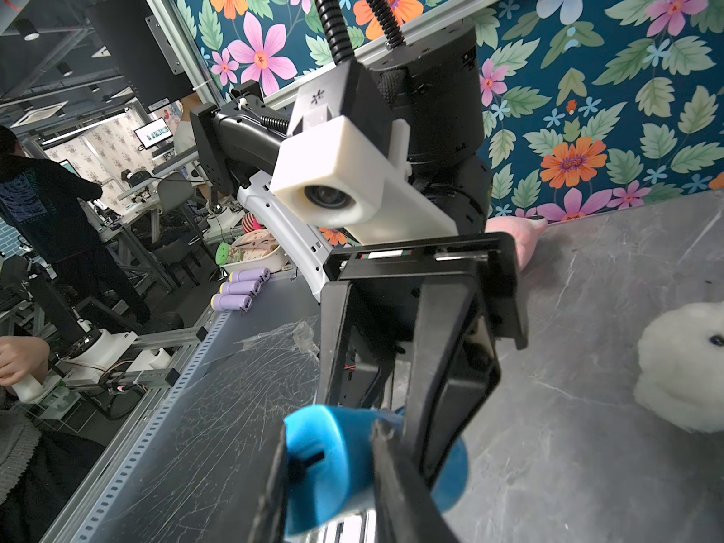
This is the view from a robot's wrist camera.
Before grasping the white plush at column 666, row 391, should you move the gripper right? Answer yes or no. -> Yes
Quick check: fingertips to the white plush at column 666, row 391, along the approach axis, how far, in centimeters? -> For the fingertips to be even with the white plush at column 666, row 391, the arm must advance 13.9 cm.
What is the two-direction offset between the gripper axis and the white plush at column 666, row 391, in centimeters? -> The alignment correction needed for the white plush at column 666, row 391 in the end effector's frame is 31.1 cm right and 13.3 cm down.
